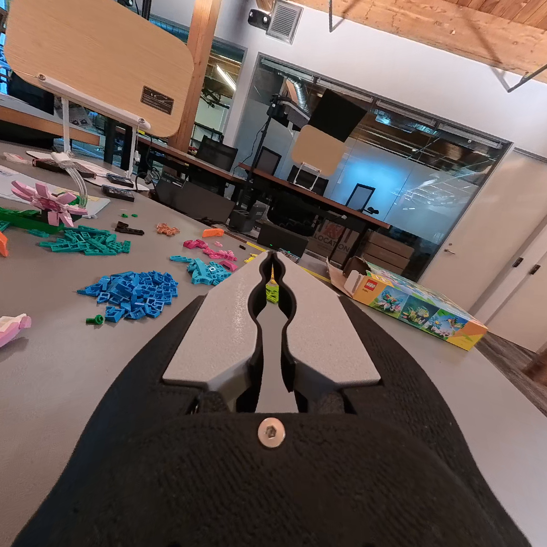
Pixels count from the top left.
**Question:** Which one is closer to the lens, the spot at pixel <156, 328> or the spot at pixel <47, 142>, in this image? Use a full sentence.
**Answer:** The spot at pixel <156, 328> and the spot at pixel <47, 142> differ in depth, and the closer of them is the spot at pixel <156, 328>.

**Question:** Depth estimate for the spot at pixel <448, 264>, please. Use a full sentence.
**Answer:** The camera is separated from the spot at pixel <448, 264> by 11.8 feet.

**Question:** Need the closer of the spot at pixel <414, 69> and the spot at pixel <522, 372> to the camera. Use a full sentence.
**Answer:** Depth-wise, of the spot at pixel <414, 69> and the spot at pixel <522, 372>, the nearer is the spot at pixel <522, 372>.

